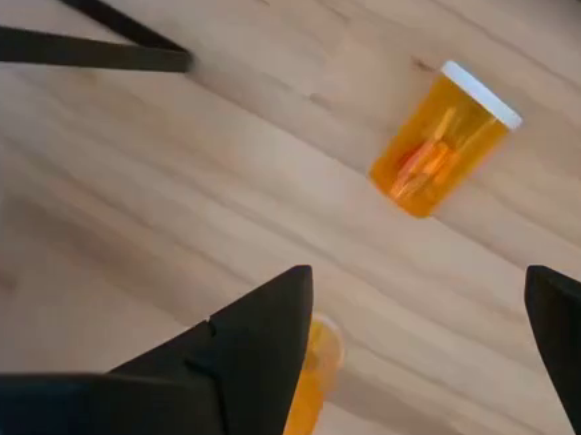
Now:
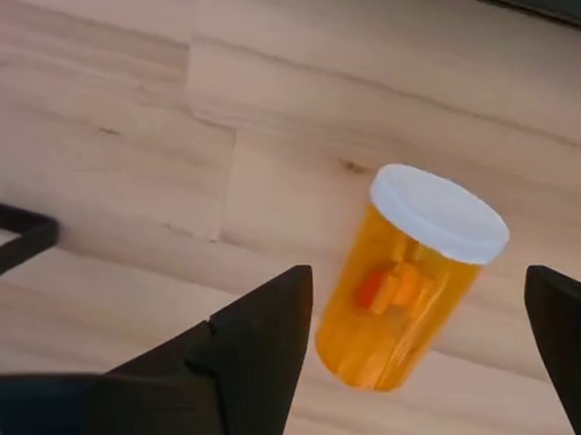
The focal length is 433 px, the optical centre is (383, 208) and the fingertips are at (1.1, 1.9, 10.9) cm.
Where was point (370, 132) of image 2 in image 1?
[440, 43]
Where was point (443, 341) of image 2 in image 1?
[447, 212]
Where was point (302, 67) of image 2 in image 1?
out of view
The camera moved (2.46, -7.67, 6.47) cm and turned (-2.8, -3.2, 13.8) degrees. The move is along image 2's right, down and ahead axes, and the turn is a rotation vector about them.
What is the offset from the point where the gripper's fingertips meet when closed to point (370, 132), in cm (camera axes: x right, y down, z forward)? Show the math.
Match in image 1: (440, 43)
Lens distortion: small
With the camera's turn undone = (440, 43) rotated by (2.8, 3.2, -13.8) degrees = (421, 5)
Parallax in y = 5 − 132 = -127 px
Pixels from centre = 5 − 208 = -203 px
Depth = (focal length × move down − pixels from centre × move ahead) ÷ parallax = (433 × (-7.67) − (-203) × 6.47) ÷ (-127) = (-3321.11 − (-1313.41)) ÷ (-127) = -2007.7 ÷ (-127) = 15.8 cm
Right of the camera = (x − centre x) × depth ÷ focal length = (370 − 383) × 15.8 ÷ 433 = -0.5 cm
Down from the camera = (y − centre y) × depth ÷ focal length = (132 − 208) × 15.8 ÷ 433 = -2.8 cm
From the fingertips = (right, down, depth) − fingertips = (-0.5, -2.8, 15.8) − (1.1, 1.9, 10.9) = (-1.6, -4.7, 4.9) cm
Would closing now pinch that exact spot? no
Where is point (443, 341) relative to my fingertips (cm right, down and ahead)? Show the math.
Match in image 1: (447, 212)
Lens distortion: small
With the camera's turn undone = (447, 212) rotated by (2.8, 3.2, -13.8) degrees = (468, 172)
Parallax in y = 172 − 341 = -169 px
Pixels from centre = 172 − 208 = -36 px
Depth = (focal length × move down − pixels from centre × move ahead) ÷ parallax = (433 × (-7.67) − (-36) × 6.47) ÷ (-169) = (-3321.11 − (-232.92)) ÷ (-169) = -3088.19 ÷ (-169) = 18.3 cm
Right of the camera = (x − centre x) × depth ÷ focal length = (443 − 383) × 18.3 ÷ 433 = 2.5 cm
Down from the camera = (y − centre y) × depth ÷ focal length = (341 − 208) × 18.3 ÷ 433 = 5.6 cm
From the fingertips = (right, down, depth) − fingertips = (2.5, 5.6, 18.3) − (1.1, 1.9, 10.9) = (1.4, 3.7, 7.4) cm
Would closing now pinch that exact spot? no
